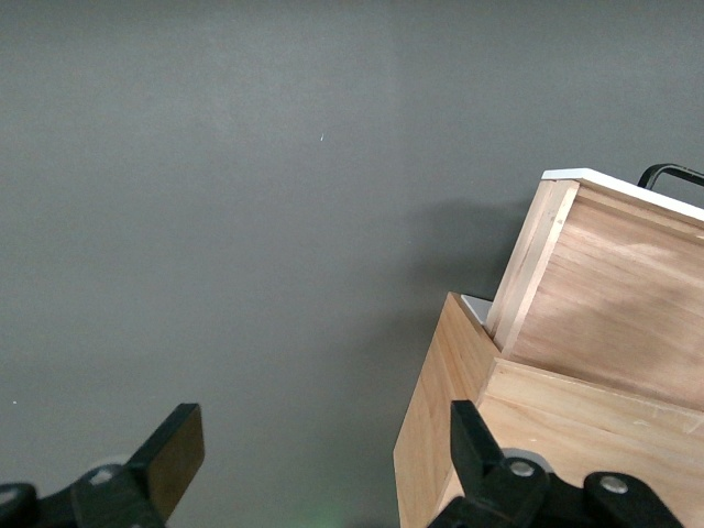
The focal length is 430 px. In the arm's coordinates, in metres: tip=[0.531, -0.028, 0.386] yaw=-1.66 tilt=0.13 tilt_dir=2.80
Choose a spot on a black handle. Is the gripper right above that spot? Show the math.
Black handle: pixel (678, 171)
Spot straight below the gripper: (357, 252)
Offset right in the picture ≈ 0.292 m
Offset up in the picture ≈ 0.096 m
Picture right, in the arm's axes = (cos(yaw), sin(yaw)) = (cos(-1.66), sin(-1.66)) = (-0.089, -0.996)
Picture up, in the arm's axes = (-sin(yaw), cos(yaw)) = (0.996, -0.089)
Move = offset right × picture right + offset up × picture up = 0.292 × (-0.089, -0.996) + 0.096 × (0.996, -0.089) = (0.070, -0.299) m
Goal = tip + move = (0.531, -0.028) + (0.070, -0.299) = (0.601, -0.327) m
Distance to move = √(0.070² + (-0.299)²) = 0.307 m
Lined up (within 0.02 m)? 0.307 ≥ 0.02, so no
